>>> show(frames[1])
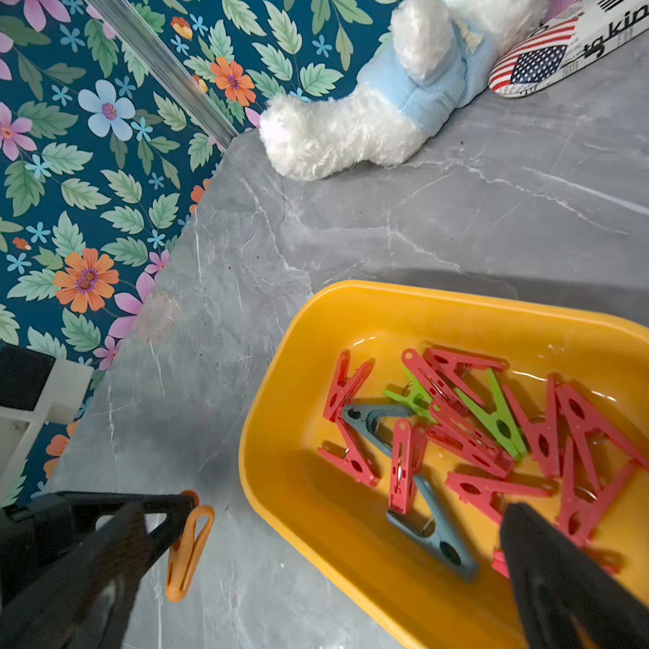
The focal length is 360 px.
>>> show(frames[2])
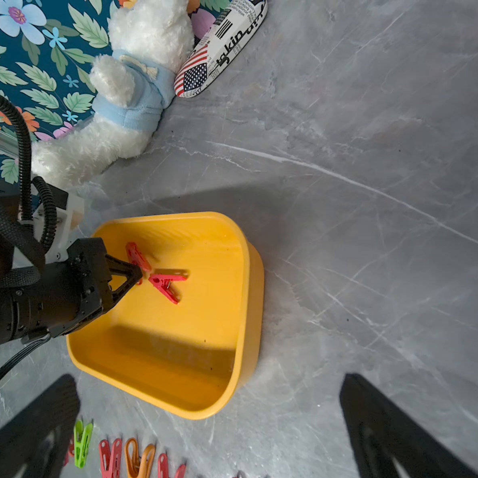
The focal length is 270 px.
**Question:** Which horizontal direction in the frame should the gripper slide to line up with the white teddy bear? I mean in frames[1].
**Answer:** right

